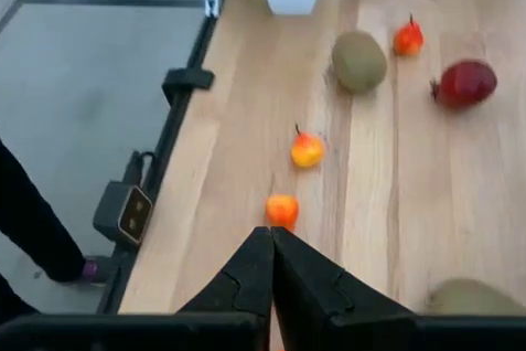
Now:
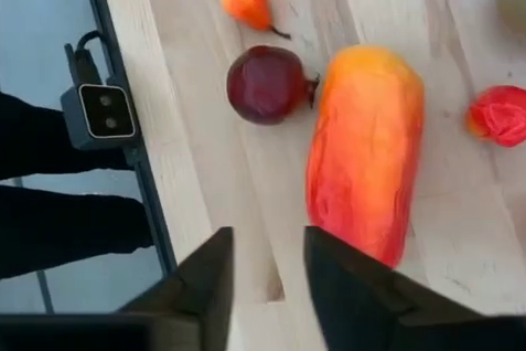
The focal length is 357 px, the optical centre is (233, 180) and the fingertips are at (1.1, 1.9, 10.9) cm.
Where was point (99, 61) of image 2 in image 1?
[144, 174]
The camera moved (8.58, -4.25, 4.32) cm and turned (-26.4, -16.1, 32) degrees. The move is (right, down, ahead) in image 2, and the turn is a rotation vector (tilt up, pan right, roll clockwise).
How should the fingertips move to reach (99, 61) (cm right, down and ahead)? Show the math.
Match in image 1: (144, 174)
Lens distortion: small
With the camera's turn undone = (144, 174) rotated by (26.4, 16.1, -32) degrees = (202, 32)
Parallax in x = 202 - 99 = 103 px
Pixels from centre = 202 - 233 = -31 px
Depth = (focal length * move right - pixels from centre * move ahead) / parallax = (357 * 8.58 - (-31) * 4.32) / 103 = (3063.06 - (-133.92)) / 103 = 3196.98 / 103 = 31.0 cm
Right of the camera = (x - centre x) * depth / focal length = (99 - 233) * 31.0 / 357 = -11.6 cm
Down from the camera = (y - centre y) * depth / focal length = (61 - 180) * 31.0 / 357 = -10.3 cm
From the fingertips = (right, down, depth) - fingertips = (-11.6, -10.3, 31.0) - (1.1, 1.9, 10.9) = (-12.7, -12.2, 20.1) cm
Between the fingers? no
